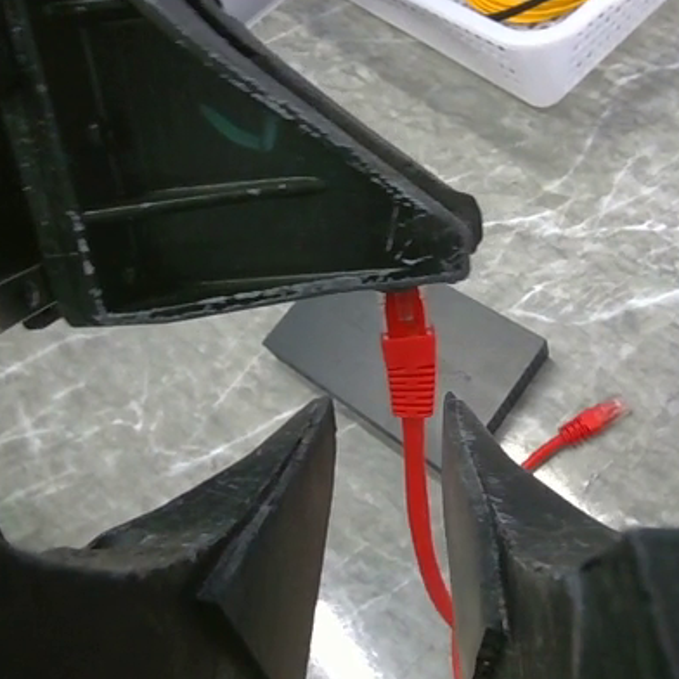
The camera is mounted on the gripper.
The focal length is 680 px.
Q1. how much left or right till im lined up with the plug at column 407, row 361
A1. Roughly 0.5cm to the right for the plug at column 407, row 361.

Q2. How far forward must the end effector still travel before its fingertips draw even with the plug at column 407, row 361?
A2. That'd be 1.8cm.

